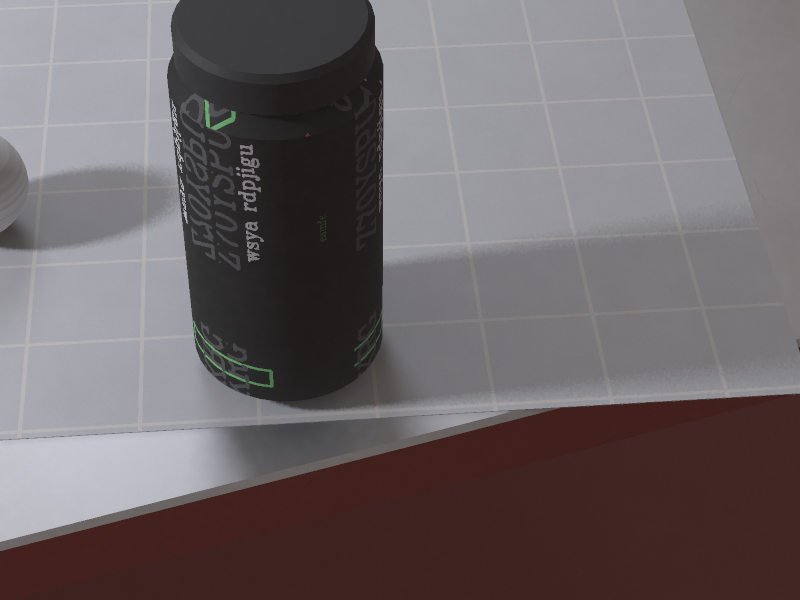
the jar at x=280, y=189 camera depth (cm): 52.1
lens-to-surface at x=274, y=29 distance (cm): 51.1
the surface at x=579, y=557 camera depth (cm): 139.8
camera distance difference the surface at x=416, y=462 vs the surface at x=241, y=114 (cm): 8.3
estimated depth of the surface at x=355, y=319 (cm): 57.4
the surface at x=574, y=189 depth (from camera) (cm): 67.1
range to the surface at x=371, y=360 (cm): 59.8
